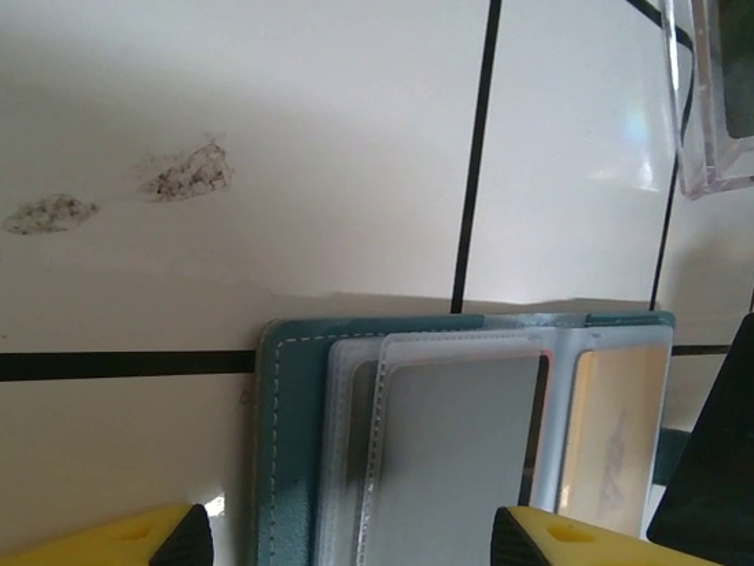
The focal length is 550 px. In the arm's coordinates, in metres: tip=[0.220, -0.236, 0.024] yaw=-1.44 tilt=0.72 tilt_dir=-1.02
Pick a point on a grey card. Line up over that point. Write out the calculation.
Grey card: at (456, 510)
Going straight down, the gripper lands at: (323, 511)
Offset right in the picture ≈ 0.035 m
Offset up in the picture ≈ -0.011 m
Picture right, in the arm's axes = (cos(yaw), sin(yaw)) = (cos(-1.44), sin(-1.44)) = (0.130, -0.991)
Picture up, in the arm's axes = (-sin(yaw), cos(yaw)) = (0.991, 0.130)
Move = offset right × picture right + offset up × picture up = 0.035 × (0.130, -0.991) + (-0.011) × (0.991, 0.130) = (-0.006, -0.036) m
Goal = tip + move = (0.220, -0.236) + (-0.006, -0.036) = (0.214, -0.272) m
Distance to move = √((-0.006)² + (-0.036)²) = 0.036 m
Lined up before moving (within 0.02 m)? 0.036 ≥ 0.02, so no
